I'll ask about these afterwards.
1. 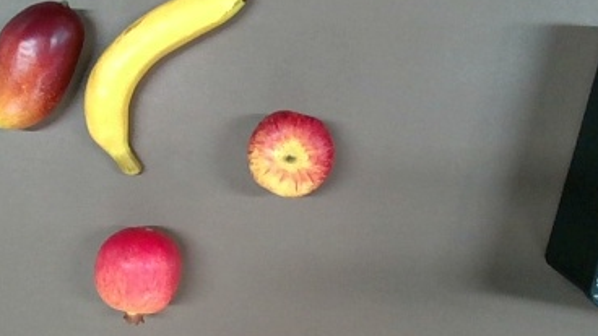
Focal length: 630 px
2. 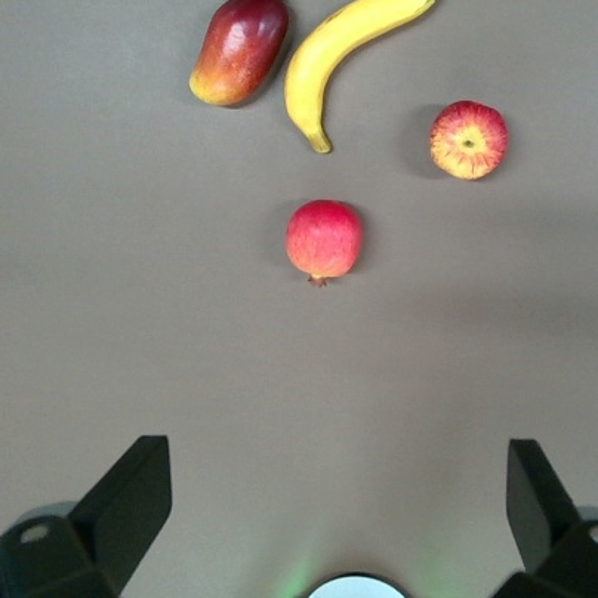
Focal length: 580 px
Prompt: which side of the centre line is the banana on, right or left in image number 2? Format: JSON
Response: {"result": "right"}

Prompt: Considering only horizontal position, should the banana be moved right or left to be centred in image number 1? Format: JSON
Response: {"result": "right"}

